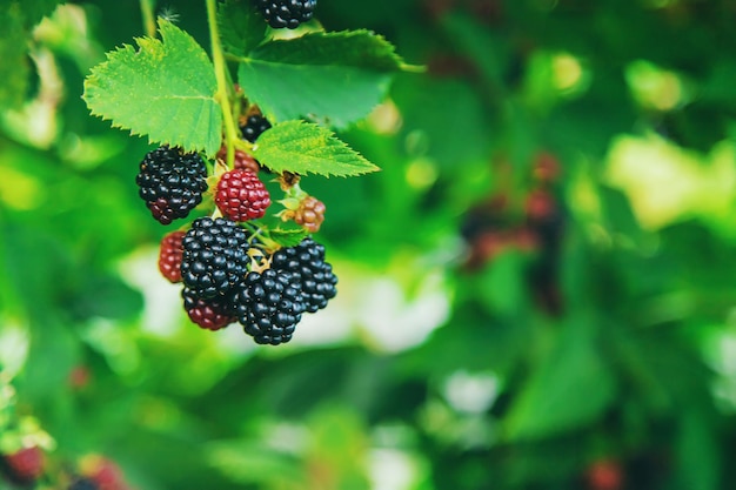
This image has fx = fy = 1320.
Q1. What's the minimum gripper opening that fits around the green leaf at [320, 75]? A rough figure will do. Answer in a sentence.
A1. Width-wise, the green leaf at [320, 75] comes in at 3 cm.

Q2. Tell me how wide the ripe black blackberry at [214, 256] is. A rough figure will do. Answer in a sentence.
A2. The breadth of the ripe black blackberry at [214, 256] is about 2 cm.

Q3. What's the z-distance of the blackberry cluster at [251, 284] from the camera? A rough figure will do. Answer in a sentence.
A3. In this image, the depth of the blackberry cluster at [251, 284] is roughly 39 cm.

